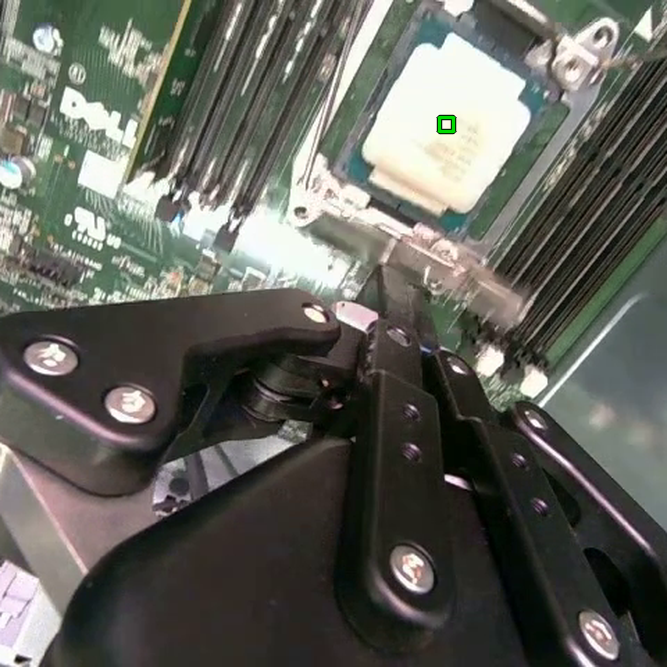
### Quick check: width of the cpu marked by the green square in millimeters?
roughly 44 mm

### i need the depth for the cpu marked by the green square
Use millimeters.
roughly 173 mm

